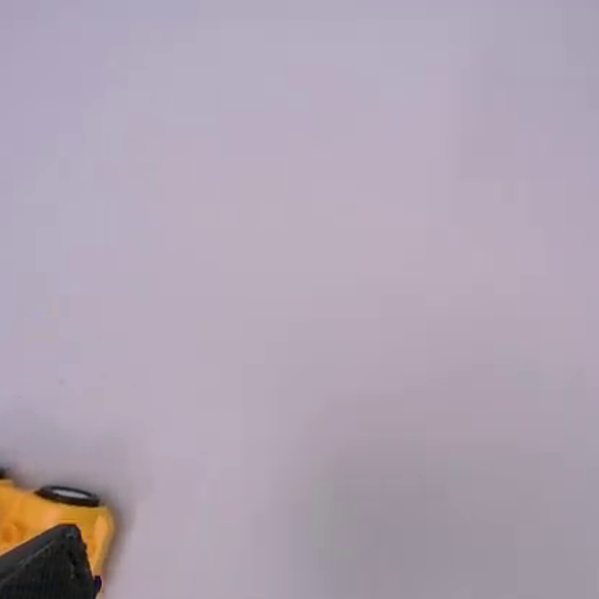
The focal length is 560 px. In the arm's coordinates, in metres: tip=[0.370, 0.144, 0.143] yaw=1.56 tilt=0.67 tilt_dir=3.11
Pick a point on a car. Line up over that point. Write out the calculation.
Car: at (3, 532)
Spot straight below the gripper: (359, 501)
Error right in the image ≈ -0.156 m
Error up in the image ≈ -0.012 m
Image right, in the arm's axes = (cos(yaw), sin(yaw)) = (cos(1.56), sin(1.56)) = (0.011, 1.000)
Image up, in the arm's axes = (-sin(yaw), cos(yaw)) = (-1.000, 0.011)
Move = error right · image right + error up · image up = -0.156 · (0.011, 1.000) + (-0.012) · (-1.000, 0.011) = (0.010, -0.156) m
New position = tip + move = (0.370, 0.144) + (0.010, -0.156) = (0.380, -0.012) m
Distance to move = √(0.010² + (-0.156)²) = 0.156 m
Lined up already (within 0.02 m)? 0.156 ≥ 0.02, so no
